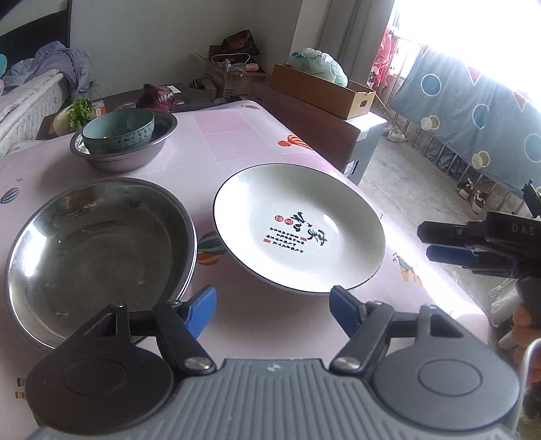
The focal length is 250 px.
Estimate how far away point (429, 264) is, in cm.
29.5
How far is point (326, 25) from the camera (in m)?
1.15
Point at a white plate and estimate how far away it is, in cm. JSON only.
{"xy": [297, 226], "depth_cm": 28.6}
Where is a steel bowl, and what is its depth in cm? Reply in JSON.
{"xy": [117, 239], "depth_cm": 22.6}
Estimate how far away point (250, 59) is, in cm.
140.1
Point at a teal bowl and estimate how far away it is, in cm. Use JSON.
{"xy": [132, 126], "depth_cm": 33.2}
